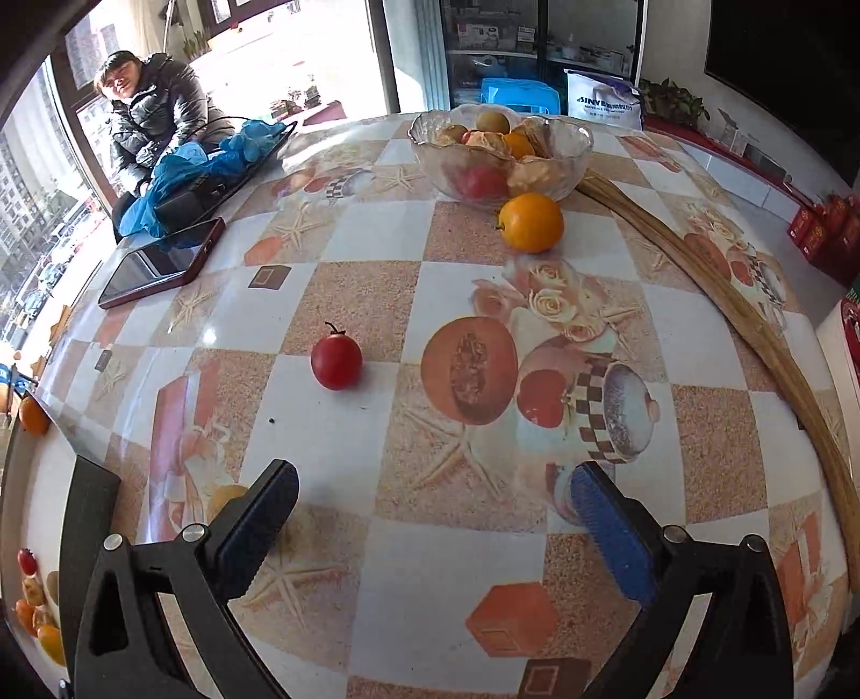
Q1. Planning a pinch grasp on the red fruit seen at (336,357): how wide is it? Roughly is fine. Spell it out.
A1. Twenty-two millimetres.

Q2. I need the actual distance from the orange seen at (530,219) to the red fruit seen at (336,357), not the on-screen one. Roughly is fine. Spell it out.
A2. One hundred sixteen millimetres.

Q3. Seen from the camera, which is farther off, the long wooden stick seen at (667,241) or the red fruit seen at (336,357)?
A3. The long wooden stick.

